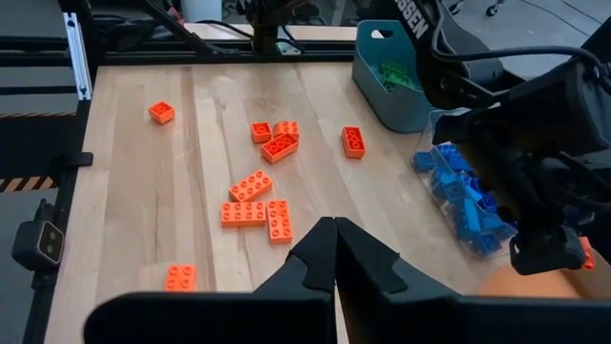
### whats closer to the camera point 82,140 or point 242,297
Point 242,297.

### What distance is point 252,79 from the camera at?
69.3 centimetres.

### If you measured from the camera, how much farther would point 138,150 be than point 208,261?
9.7 centimetres.

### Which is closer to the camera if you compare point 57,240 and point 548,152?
Point 548,152.

